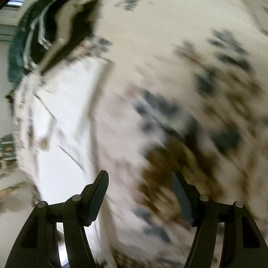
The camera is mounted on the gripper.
Depth-wise, of the point at (108, 228) and the floral cloth near (202, 98), the nearer is the floral cloth near (202, 98).
The scene depth at the point at (173, 239) is 19.0cm.
Measured in 3D, the distance from the floral cloth near (202, 98) to the point at (242, 165) is 12.1cm.
The image puts the point at (154, 56) at a depth of 19.1cm.
The point at (227, 153) appears at a camera distance of 14.8cm.
